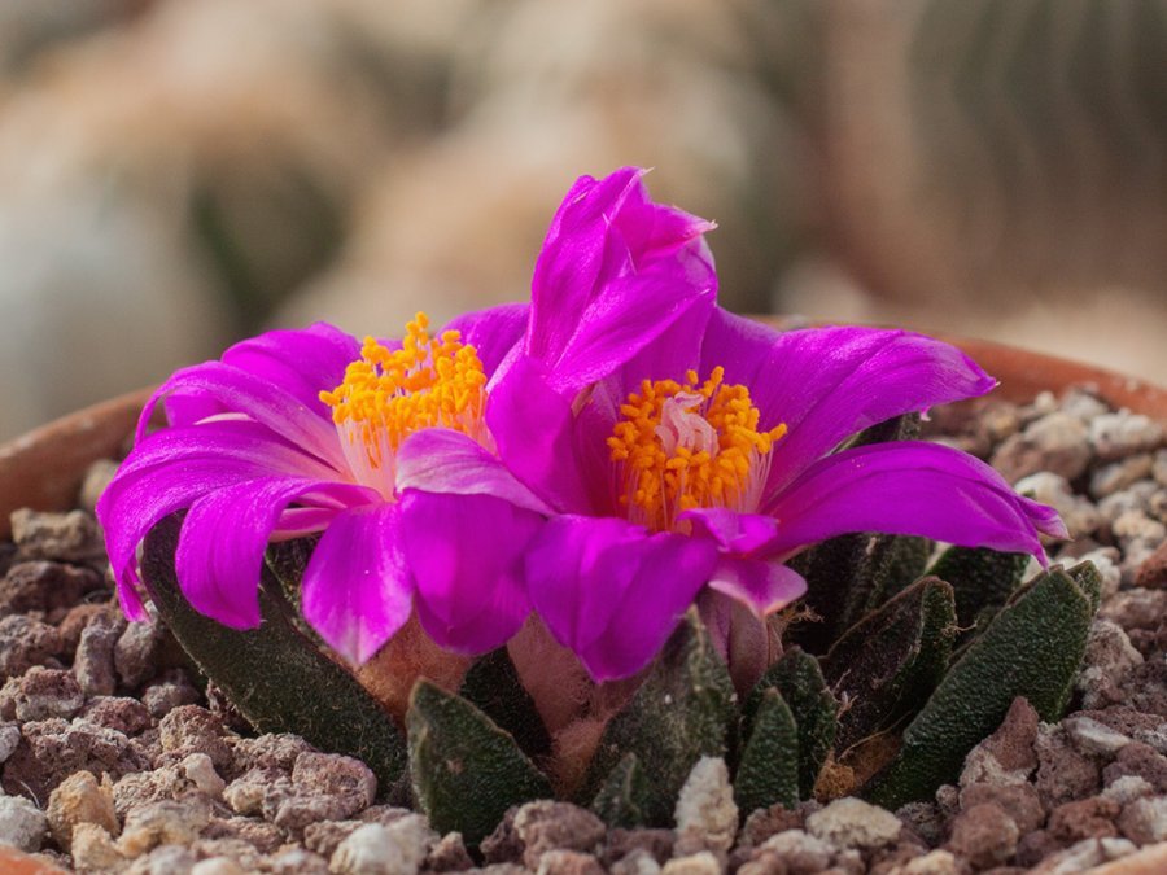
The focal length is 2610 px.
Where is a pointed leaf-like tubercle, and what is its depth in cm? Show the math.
Position in the image: (276, 669)
Endpoints: (141, 563), (403, 773)
Apparent size = √((403 − 141)² + (773 − 563)²) = 336 px
Actual size ≈ 2.5 cm
Distance = focal length × actual size ÷ apparent size = 2610 × 2.5 ÷ 336 = 19.4 cm
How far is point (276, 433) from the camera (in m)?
0.203
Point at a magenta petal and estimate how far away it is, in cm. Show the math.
Position in the image: (909, 501)
Endpoints: (779, 495), (1054, 513)
Apparent size = √((1054 − 779)² + (513 − 495)²) = 276 px
Actual size ≈ 2.0 cm
Distance = focal length × actual size ÷ apparent size = 2610 × 2.0 ÷ 276 = 18.9 cm
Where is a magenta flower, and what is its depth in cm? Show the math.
Position in the image: (715, 446)
Endpoints: (486, 420), (1057, 519)
Apparent size = √((1057 − 486)² + (519 − 420)²) = 580 px
Actual size ≈ 4.3 cm
Distance = focal length × actual size ÷ apparent size = 2610 × 4.3 ÷ 580 = 19.4 cm
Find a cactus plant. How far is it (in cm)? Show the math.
Position in the image: (595, 542)
Endpoints: (105, 503), (1093, 581)
Apparent size = √((1093 − 105)² + (581 − 503)²) = 991 px
Actual size ≈ 7.3 cm
Distance = focal length × actual size ÷ apparent size = 2610 × 7.3 ÷ 991 = 19.2 cm
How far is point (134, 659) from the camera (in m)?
0.217
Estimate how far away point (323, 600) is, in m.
0.181
